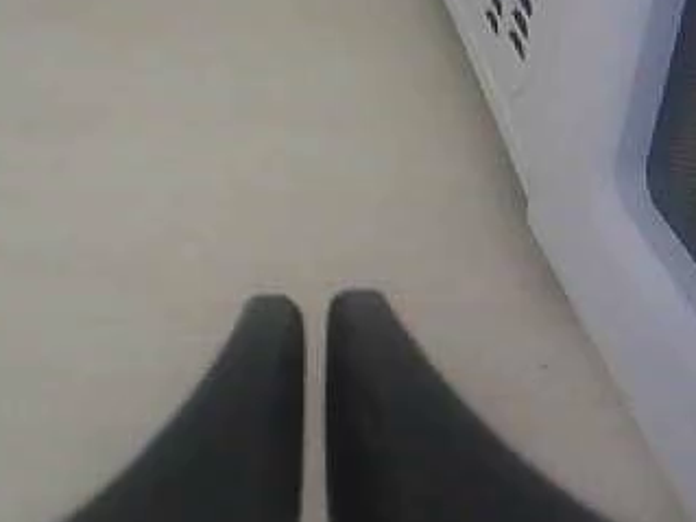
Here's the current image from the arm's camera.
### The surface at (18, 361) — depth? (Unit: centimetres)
about 37.5 cm

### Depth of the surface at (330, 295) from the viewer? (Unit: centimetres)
about 41.2 cm

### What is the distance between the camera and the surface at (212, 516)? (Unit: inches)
about 2.9 in

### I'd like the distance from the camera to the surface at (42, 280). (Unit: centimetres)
about 40.8 cm

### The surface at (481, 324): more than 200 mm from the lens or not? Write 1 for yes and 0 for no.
1

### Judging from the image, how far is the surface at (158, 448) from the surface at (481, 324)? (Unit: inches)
about 12.9 in

